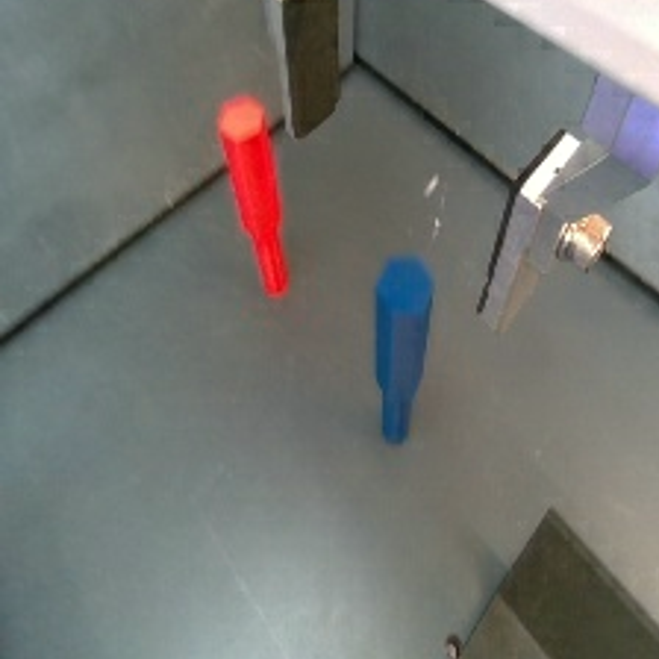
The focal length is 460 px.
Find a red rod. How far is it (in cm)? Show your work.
Pixel: (254, 195)
Edge pixels: (236, 200), (276, 192)
Size in the image = √((276 − 236)² + (200 − 192)²) = 41 px
Real size ≈ 2.1 cm
Depth = focal length × real size ÷ size in the image = 460 × 2.1 ÷ 41 = 23.6 cm
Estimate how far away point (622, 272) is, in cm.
30.1
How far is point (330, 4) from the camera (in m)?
0.118
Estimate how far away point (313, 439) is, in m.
0.252
